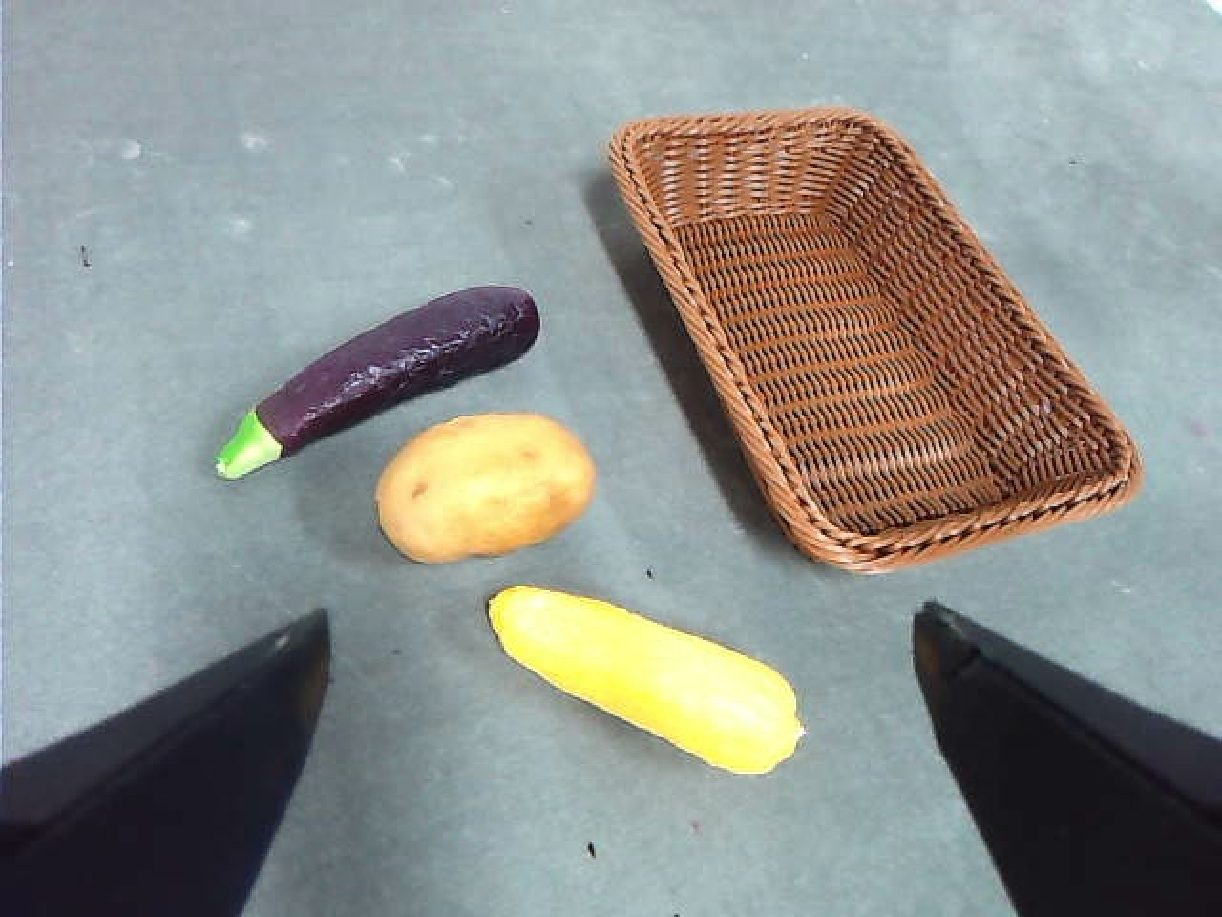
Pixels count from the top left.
Width of the eggplant seen at (390, 363) please. (in m)
0.037 meters.
Between the basket seen at (871, 327) and the eggplant seen at (390, 363), what's closest to the camera?
The eggplant.
From where this photo was taken, how far away is the potato seen at (485, 486)? (in m)
0.359 meters.
Does the potato seen at (485, 486) measure wider than 0.05 meters across? (Y/N)
Y.
For a two-finger grasp, how wide is the yellow vegetable seen at (644, 677)? (in m)
0.042 meters.
Please determine how far apart the basket seen at (871, 327) and the yellow vegetable seen at (644, 677) are. (in m)
0.286 meters.
How much does the potato seen at (485, 486) measure along its longest side? (in m)
0.096 meters.
what is distance of the yellow vegetable seen at (644, 677) to the camera
(in m)
0.340 meters.
